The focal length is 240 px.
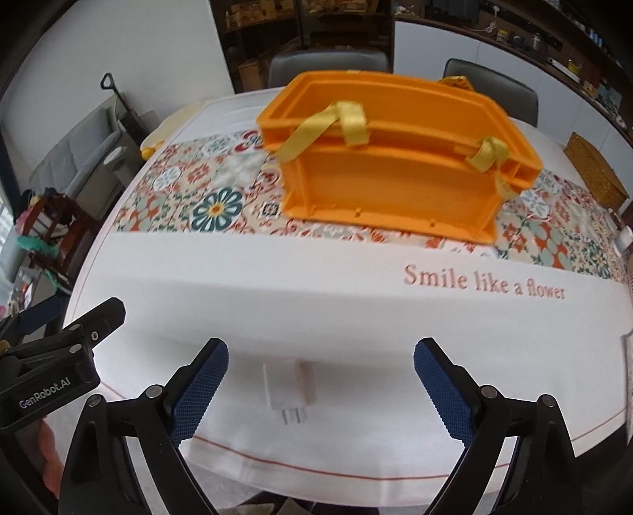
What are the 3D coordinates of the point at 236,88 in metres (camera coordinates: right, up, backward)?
(-0.473, 1.041, -1.029)

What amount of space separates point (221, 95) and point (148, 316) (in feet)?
5.68

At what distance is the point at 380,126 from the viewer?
0.17 metres

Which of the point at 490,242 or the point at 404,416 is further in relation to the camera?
the point at 490,242

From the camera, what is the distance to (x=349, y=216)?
29.3cm

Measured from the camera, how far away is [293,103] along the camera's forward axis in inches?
9.41

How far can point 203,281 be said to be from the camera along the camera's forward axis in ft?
0.94

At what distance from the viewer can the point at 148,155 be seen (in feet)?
3.49

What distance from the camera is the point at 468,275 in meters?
0.26

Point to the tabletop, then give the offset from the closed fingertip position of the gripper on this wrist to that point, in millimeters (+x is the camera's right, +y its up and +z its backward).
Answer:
[317,317], offset (-5, -10, -125)

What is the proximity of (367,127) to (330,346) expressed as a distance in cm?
20.7

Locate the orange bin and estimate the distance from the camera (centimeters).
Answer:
(392, 166), 22.1 centimeters

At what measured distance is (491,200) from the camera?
214 mm

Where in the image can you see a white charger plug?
[290, 386]

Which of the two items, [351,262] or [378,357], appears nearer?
[378,357]

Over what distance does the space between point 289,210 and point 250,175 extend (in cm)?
13.6

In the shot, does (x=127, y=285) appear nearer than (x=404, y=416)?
No

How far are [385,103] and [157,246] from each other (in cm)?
41.5

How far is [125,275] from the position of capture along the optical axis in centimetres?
30.8

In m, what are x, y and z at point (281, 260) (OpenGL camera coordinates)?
(-0.047, 0.016, -0.291)
